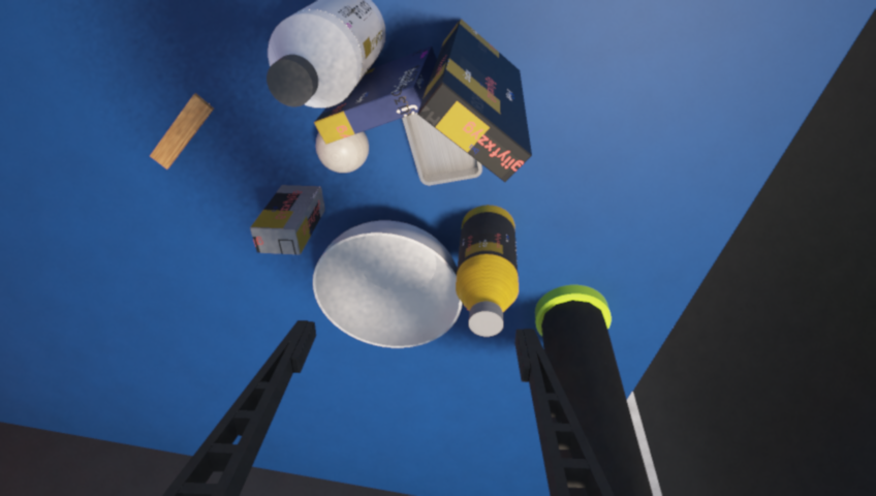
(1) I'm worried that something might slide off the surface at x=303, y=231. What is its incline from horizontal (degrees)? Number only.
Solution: 90
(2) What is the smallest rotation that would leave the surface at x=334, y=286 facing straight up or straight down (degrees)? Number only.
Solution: 65
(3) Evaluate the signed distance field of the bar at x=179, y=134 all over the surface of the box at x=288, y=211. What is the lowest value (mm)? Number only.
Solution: 99
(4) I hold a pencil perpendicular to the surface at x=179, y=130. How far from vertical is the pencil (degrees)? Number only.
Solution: 0
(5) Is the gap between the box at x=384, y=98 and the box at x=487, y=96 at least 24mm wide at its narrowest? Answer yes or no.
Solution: no
